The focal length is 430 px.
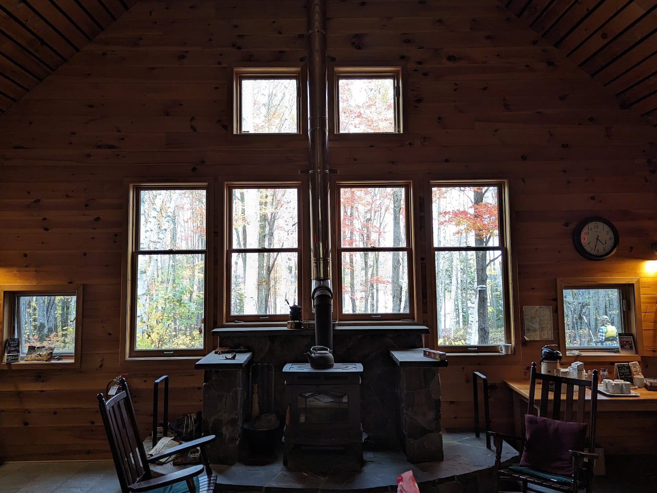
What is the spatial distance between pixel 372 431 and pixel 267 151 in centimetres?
285

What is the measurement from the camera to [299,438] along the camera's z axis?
333cm

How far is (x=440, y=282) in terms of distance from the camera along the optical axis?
4344 mm

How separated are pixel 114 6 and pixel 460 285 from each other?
439 cm

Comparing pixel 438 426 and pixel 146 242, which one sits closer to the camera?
pixel 438 426

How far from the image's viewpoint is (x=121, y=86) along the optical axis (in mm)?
4363

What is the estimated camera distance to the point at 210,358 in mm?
3595

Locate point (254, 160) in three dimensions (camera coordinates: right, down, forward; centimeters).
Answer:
(-74, -86, 434)

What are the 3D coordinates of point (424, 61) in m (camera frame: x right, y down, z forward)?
(0.98, -1.89, 4.45)

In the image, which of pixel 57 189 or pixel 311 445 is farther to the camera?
pixel 57 189

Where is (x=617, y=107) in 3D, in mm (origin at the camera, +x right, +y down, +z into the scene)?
(2903, -1395, 4405)

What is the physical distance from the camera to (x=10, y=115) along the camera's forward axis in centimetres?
428

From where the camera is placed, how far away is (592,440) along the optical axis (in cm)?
279

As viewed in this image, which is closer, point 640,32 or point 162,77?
point 640,32

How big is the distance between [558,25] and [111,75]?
4.44m

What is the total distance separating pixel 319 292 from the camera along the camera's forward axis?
12.6ft

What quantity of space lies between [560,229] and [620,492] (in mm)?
2288

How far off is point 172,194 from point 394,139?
7.59 ft

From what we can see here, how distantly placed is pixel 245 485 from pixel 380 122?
347 centimetres

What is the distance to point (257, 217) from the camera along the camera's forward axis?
172 inches

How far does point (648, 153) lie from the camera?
438cm
